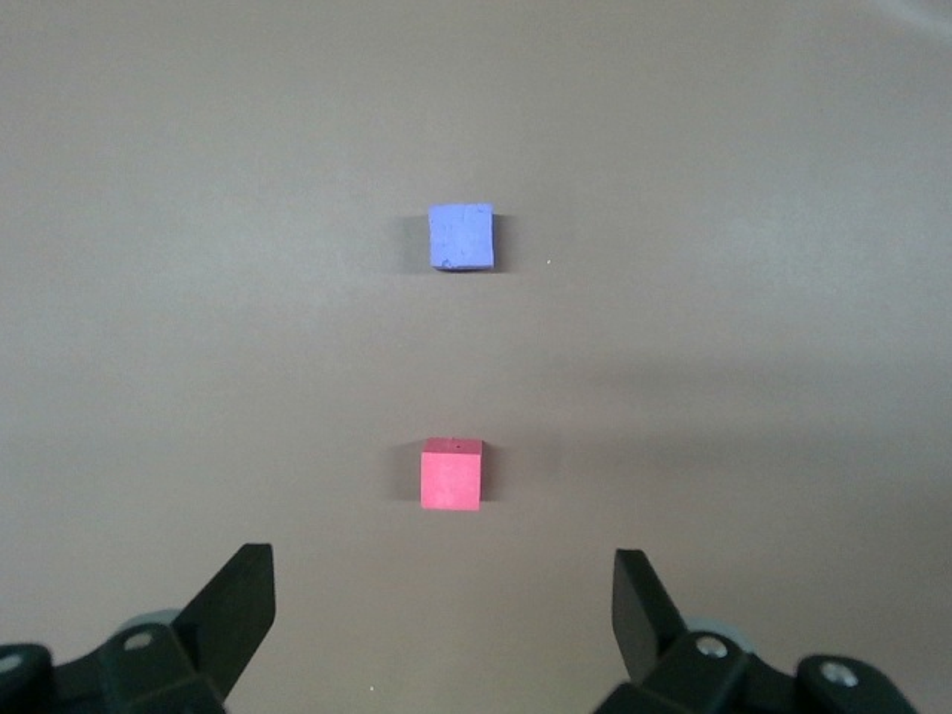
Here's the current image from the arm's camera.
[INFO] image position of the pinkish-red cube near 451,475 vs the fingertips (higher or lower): higher
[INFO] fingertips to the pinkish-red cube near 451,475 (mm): 422
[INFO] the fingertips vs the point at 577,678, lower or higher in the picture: higher
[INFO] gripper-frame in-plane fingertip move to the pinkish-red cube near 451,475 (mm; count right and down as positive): (-20, 87)
